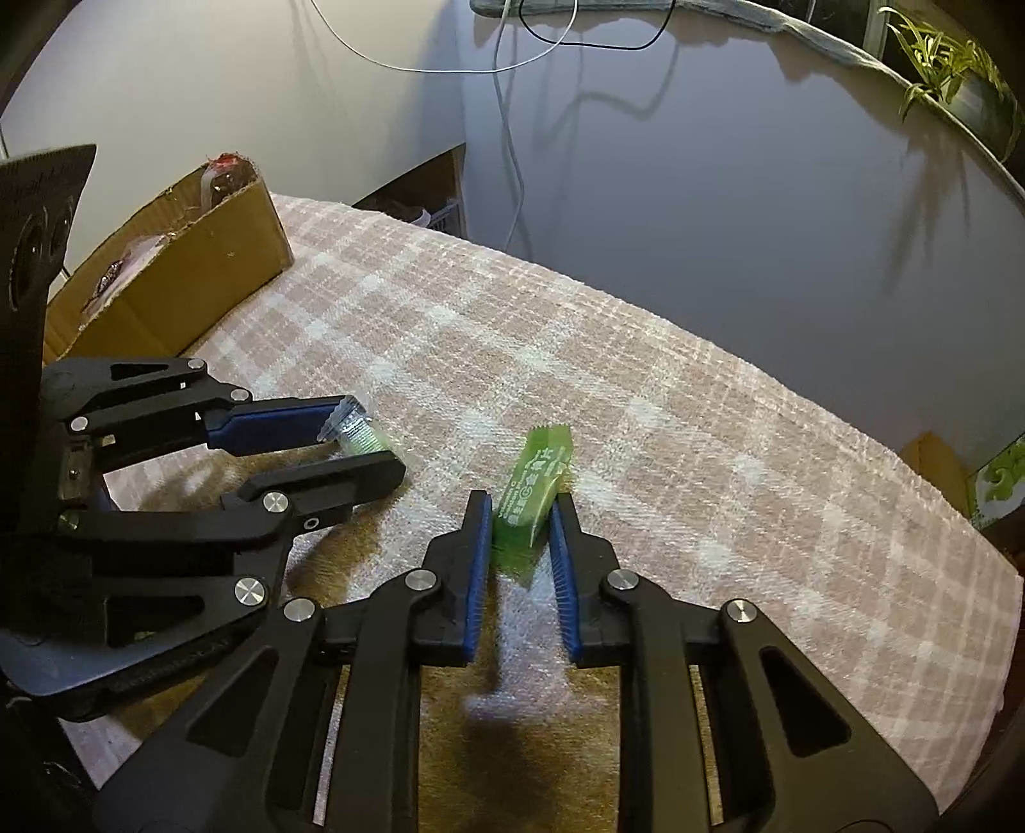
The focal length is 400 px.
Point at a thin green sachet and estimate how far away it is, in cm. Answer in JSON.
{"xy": [542, 466], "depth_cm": 12.4}
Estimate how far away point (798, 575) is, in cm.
10.9
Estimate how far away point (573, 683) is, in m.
0.099
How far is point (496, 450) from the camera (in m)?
0.142
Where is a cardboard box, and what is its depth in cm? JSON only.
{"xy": [218, 255], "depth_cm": 16.1}
